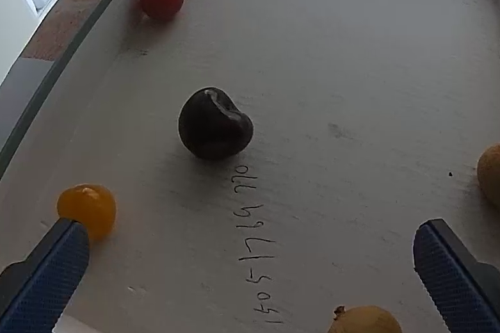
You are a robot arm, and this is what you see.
Prompt: After turning the image 90 degrees counterclockwise, is the small orange fruit @ (87,211) below or above the dark plum?
Response: below

Prompt: If fog creeps into the image from the top edge, which of the dark plum or the small orange fruit @ (87,211) is swallowed first?
Response: the dark plum

Prompt: From the camera's view, which way should the dark plum not be slid if it is meant to get closer to the small orange fruit @ (87,211) sideways: right or left?
Response: right

